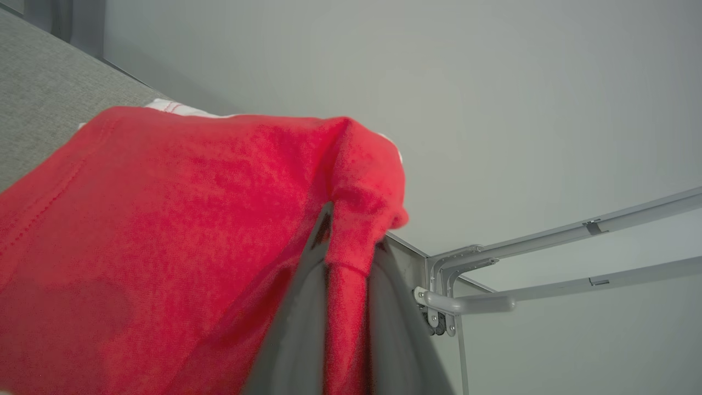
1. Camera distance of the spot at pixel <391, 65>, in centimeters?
Depth: 41.4 centimeters.
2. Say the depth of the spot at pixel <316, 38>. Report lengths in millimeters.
It's 390 millimeters away.
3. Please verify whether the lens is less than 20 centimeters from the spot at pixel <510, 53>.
no
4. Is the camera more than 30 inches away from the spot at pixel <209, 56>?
no
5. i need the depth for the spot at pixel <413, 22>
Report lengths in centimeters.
Estimated at 36.2 centimeters.
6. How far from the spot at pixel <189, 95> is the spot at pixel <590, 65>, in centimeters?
Approximately 63.4 centimeters.
